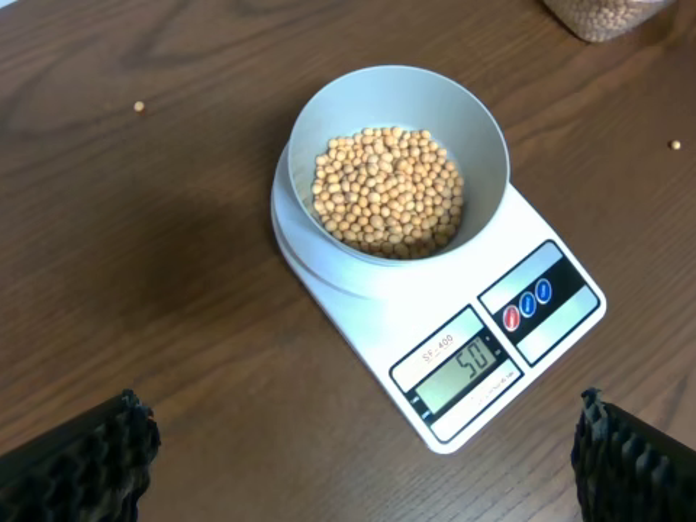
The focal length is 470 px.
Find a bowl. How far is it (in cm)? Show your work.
Location: (402, 96)
Edges: (289, 165), (508, 165)
Size in pixels = 508 − 289 = 219 px
True size ≈ 12.0 cm
Distance = focal length × true size / size in pixels = 470 × 12.0 / 219 = 25.8 cm
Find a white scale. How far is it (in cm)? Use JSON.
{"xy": [460, 325], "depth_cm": 29.1}
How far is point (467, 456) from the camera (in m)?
0.287
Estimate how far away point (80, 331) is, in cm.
29.4
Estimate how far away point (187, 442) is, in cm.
27.8
